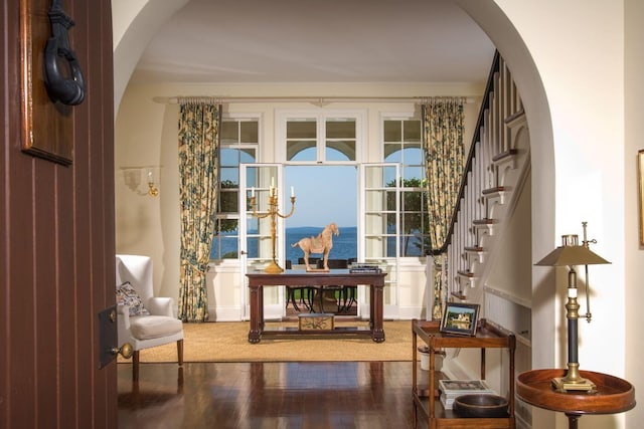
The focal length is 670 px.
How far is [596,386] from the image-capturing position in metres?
2.58

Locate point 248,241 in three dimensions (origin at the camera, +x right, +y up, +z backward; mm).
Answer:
(-962, -353, -8727)

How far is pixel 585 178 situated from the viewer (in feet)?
9.13

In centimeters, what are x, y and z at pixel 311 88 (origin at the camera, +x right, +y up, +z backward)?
(-14, 166, -888)

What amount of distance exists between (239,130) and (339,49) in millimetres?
2228

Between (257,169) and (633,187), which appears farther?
(257,169)

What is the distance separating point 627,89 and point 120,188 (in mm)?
7203

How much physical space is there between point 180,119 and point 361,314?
3.50 meters

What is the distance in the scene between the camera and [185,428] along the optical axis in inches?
169

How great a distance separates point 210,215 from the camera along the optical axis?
8719 mm

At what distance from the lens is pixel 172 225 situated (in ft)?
28.9

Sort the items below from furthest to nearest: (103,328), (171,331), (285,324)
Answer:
(285,324)
(171,331)
(103,328)

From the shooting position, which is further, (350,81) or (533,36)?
(350,81)

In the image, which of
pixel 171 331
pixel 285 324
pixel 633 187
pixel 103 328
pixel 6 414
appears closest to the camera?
pixel 6 414

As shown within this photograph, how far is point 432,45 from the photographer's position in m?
7.09

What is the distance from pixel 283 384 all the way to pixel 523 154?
2836mm

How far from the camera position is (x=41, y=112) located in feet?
4.92

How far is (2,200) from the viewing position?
1339mm

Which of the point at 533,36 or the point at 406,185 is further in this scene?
the point at 406,185

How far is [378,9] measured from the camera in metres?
5.91

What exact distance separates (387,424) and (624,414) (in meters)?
1.84

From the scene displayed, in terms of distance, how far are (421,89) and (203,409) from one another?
5.57 m

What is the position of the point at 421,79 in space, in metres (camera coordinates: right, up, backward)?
(1.29, 1.75, -8.72)
